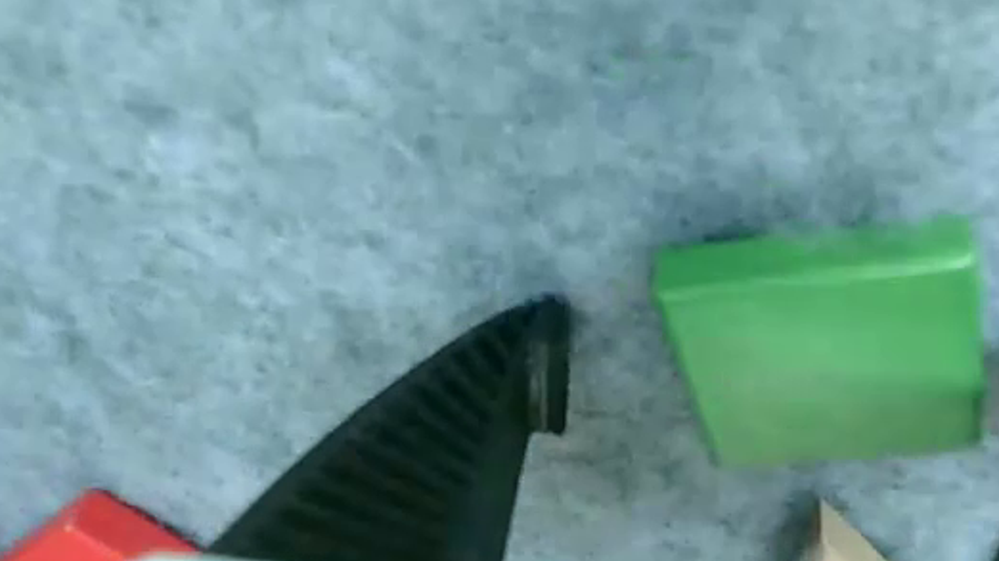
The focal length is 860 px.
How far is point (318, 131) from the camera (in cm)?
10.2
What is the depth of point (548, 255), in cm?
10.9
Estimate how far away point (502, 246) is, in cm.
10.9
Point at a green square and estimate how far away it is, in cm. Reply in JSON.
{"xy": [827, 345], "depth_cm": 10.0}
